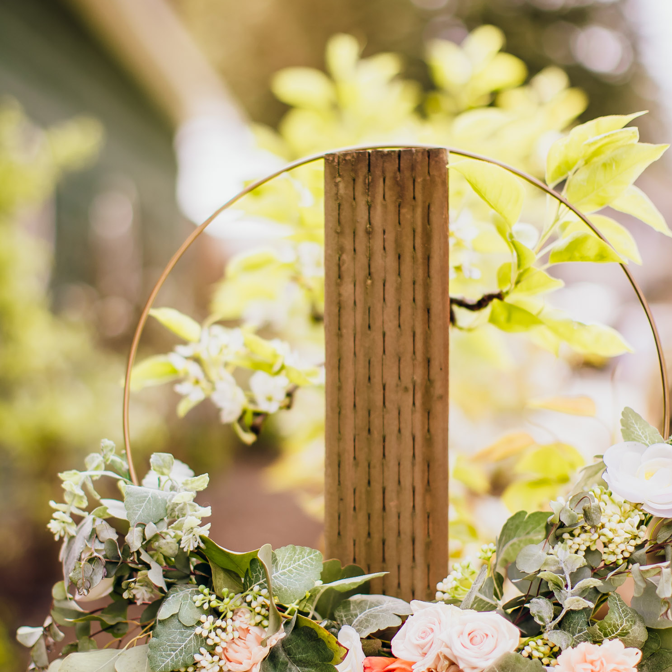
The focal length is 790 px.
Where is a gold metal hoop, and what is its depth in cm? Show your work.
Location: (322, 157)
Endpoints: (146, 302), (602, 234)
Apparent size = √((602 − 146)² + (302 − 234)²) = 461 px
Actual size ≈ 34.2 cm
Distance = focal length × actual size / apparent size = 790 × 34.2 / 461 = 58.6 cm
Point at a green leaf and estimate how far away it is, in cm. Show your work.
Location: (609, 175)
Endpoints: (569, 200), (666, 146)
Apparent size = √((666 − 569)² + (200 − 146)²) = 111 px
Actual size ≈ 8.7 cm
Distance = focal length × actual size / apparent size = 790 × 8.7 / 111 = 61.9 cm
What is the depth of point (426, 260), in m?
0.613
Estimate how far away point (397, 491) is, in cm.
62.8
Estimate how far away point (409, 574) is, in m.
0.631
